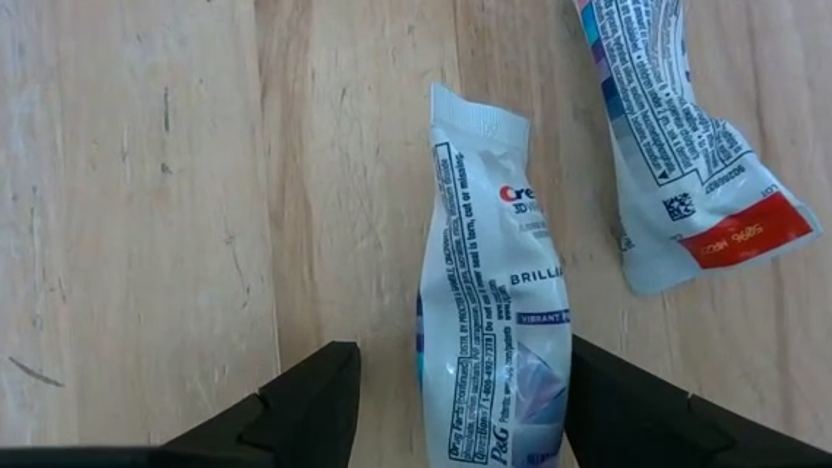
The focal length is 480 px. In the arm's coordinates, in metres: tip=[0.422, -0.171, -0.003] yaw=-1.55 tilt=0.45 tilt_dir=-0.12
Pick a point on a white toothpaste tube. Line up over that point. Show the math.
White toothpaste tube: at (492, 351)
Where the gripper would land: (454, 350)
Offset right in the image ~ 0.004 m
Offset up in the image ~ 0.001 m
Image right, in the arm's axes = (cos(yaw), sin(yaw)) = (cos(-1.55), sin(-1.55)) = (0.021, -1.000)
Image up, in the arm's axes = (-sin(yaw), cos(yaw)) = (1.000, 0.021)
Move = offset right * image right + offset up * image up = 0.004 * (0.021, -1.000) + 0.001 * (1.000, 0.021) = (0.001, -0.004) m
New position = tip + move = (0.422, -0.171) + (0.001, -0.004) = (0.423, -0.175) m
Length of the move = sqrt(0.001**2 + (-0.004)**2) = 0.004 m
Already lined up (within 0.02 m)? 0.004 < 0.02, so yes
